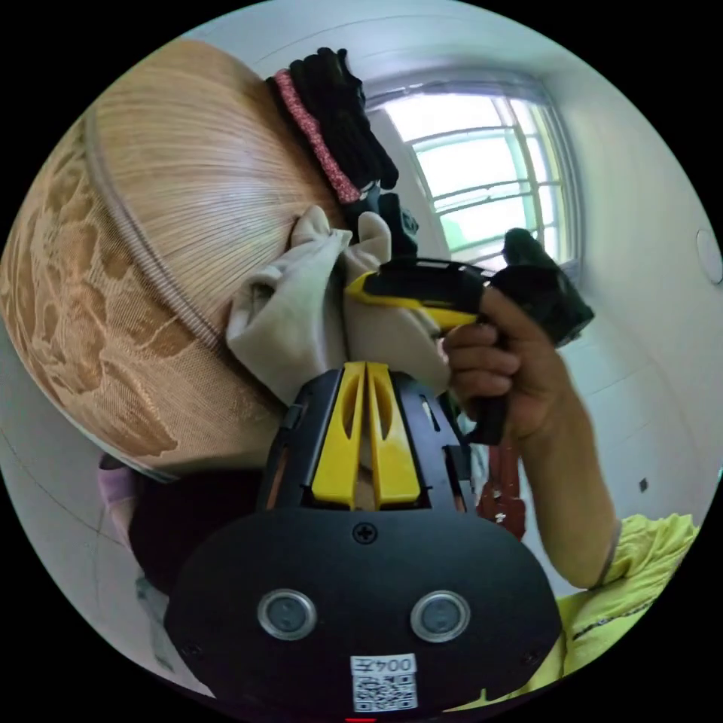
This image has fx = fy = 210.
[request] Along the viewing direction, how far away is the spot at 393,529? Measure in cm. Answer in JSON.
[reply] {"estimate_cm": 4.7}
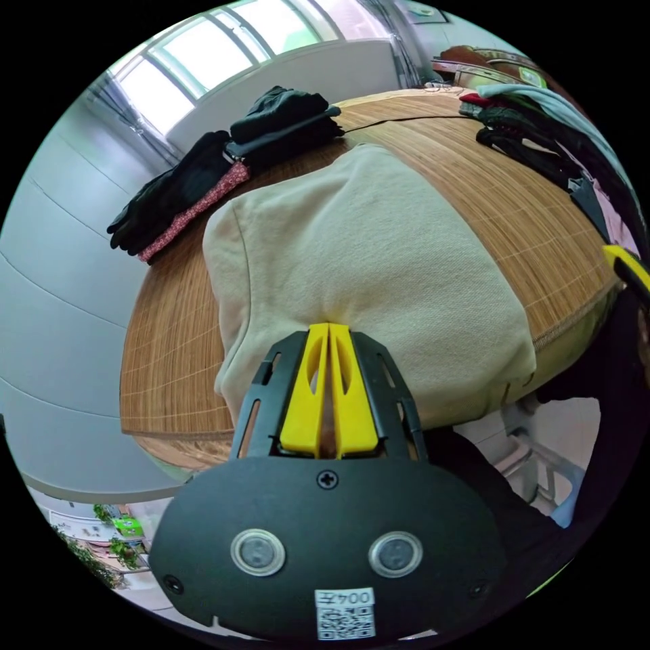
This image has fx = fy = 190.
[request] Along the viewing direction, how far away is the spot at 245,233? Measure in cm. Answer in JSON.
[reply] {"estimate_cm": 25.2}
